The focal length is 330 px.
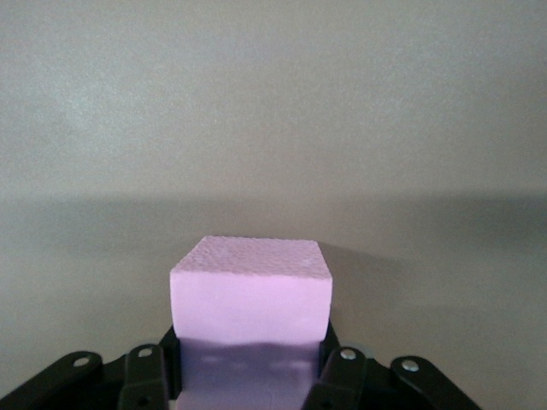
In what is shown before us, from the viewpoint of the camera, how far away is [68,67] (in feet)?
0.56

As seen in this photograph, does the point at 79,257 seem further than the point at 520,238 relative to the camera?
Yes

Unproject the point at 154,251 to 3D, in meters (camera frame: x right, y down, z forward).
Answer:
(-0.067, 0.024, 0.182)

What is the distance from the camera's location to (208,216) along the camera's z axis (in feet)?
0.58

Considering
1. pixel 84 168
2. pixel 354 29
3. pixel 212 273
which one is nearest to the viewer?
pixel 212 273

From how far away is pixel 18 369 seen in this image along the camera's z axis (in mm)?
201

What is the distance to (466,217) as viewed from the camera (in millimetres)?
167

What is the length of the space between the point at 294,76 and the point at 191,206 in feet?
0.28

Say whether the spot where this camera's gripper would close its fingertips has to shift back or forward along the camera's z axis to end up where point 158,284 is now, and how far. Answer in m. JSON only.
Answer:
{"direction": "forward", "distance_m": 0.021}

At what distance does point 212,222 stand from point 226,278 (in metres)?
0.07

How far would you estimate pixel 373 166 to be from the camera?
166 millimetres

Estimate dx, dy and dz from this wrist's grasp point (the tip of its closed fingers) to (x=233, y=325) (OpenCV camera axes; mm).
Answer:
(-5, -20, -45)

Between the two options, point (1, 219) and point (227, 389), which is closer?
point (227, 389)

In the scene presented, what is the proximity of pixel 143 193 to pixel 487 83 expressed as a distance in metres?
0.18

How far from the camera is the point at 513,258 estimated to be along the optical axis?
0.551ft

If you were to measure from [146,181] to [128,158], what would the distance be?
0.01 metres

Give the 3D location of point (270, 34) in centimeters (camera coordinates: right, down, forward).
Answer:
(-0.3, -8.5, 16.0)

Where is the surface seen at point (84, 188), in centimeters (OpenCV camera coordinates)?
(-10.5, -1.1, 18.0)

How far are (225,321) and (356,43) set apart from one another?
0.454ft

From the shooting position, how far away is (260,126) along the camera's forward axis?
16.8 centimetres

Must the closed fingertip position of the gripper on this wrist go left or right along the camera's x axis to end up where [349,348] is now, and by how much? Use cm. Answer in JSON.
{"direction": "right", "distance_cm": 3.7}

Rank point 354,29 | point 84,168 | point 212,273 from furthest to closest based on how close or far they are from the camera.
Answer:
point 84,168
point 354,29
point 212,273

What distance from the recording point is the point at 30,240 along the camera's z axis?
0.19m

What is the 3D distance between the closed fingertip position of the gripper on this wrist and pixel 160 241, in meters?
0.07

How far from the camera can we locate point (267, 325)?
11.9 centimetres

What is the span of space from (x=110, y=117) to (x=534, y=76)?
0.687 ft
